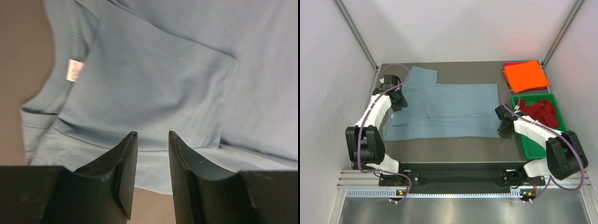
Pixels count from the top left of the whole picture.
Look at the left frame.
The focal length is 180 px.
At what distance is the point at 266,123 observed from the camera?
0.276m

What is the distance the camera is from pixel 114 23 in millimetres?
201

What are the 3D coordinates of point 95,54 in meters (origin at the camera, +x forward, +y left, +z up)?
(0.211, 0.066, 0.067)

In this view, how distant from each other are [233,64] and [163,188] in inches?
8.66

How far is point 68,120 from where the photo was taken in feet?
0.783

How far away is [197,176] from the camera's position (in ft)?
0.200

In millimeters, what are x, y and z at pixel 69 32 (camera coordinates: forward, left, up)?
(200, 91, 88)

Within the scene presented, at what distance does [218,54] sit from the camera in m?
0.227

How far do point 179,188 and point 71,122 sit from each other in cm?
20.1

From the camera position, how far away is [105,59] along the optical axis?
21.5 cm

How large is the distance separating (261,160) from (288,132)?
0.063m

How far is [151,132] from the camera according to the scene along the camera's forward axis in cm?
25.7

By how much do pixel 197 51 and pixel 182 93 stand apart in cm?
5.5

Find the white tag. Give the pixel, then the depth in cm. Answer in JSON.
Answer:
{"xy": [73, 70], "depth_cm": 21.6}

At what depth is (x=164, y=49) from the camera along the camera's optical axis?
218 mm

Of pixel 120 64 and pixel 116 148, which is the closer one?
pixel 116 148

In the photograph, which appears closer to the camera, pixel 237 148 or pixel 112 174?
pixel 112 174

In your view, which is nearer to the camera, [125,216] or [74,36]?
[125,216]
